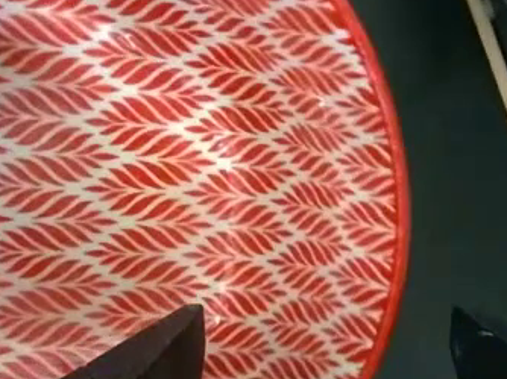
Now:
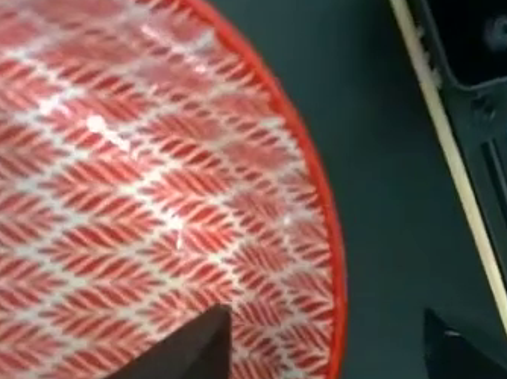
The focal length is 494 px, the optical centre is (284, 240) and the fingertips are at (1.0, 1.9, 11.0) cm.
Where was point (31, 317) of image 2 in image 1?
[80, 255]
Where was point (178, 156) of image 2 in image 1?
[229, 92]
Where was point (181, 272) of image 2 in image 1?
[229, 214]
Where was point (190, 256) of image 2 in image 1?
[239, 198]
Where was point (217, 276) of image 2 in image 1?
[266, 218]
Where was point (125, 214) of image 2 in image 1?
[173, 153]
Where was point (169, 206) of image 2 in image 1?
[218, 145]
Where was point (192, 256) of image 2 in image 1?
[240, 198]
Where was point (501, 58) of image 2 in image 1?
out of view
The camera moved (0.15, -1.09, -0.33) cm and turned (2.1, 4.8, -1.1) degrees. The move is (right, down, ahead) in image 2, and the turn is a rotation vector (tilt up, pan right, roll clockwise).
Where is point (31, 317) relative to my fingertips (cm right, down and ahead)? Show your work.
Match in image 1: (80, 255)
Lens distortion: small
Without the rotation = (80, 255) rotated by (-2.1, -4.8, 1.1) degrees = (29, 270)
Shift in y = 270 - 317 = -47 px
Pixels from centre = 270 - 240 = 30 px
Depth = (focal length × move down - pixels from centre × move ahead) / shift = (494 × (-1.09) - 30 × (-0.33)) / (-47) = (-538.46 - (-9.9)) / (-47) = -528.56 / (-47) = 11.2 cm
Right of the camera = (x - centre x) × depth / focal length = (31 - 284) × 11.2 / 494 = -5.7 cm
Down from the camera = (y - centre y) × depth / focal length = (317 - 240) × 11.2 / 494 = 1.7 cm
From the fingertips = (right, down, depth) - fingertips = (-5.7, 1.7, 11.2) - (1.0, 1.9, 11.0) = (-6.7, -0.2, 0.2) cm
Is that point where the fingertips would close? no
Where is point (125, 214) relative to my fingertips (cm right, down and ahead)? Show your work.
Match in image 1: (173, 153)
Lens distortion: small
Without the rotation = (173, 153) rotated by (-2.1, -4.8, 1.1) degrees = (131, 167)
Shift in y = 167 - 214 = -47 px
Pixels from centre = 167 - 240 = -73 px
Depth = (focal length × move down - pixels from centre × move ahead) / shift = (494 × (-1.09) - (-73) × (-0.33)) / (-47) = (-538.46 - 24.09) / (-47) = -562.55 / (-47) = 12.0 cm
Right of the camera = (x - centre x) × depth / focal length = (125 - 284) × 12.0 / 494 = -3.9 cm
Down from the camera = (y - centre y) × depth / focal length = (214 - 240) × 12.0 / 494 = -0.6 cm
From the fingertips = (right, down, depth) - fingertips = (-3.9, -0.6, 12.0) - (1.0, 1.9, 11.0) = (-4.9, -2.5, 1.0) cm
Is that point where the fingertips would close? no
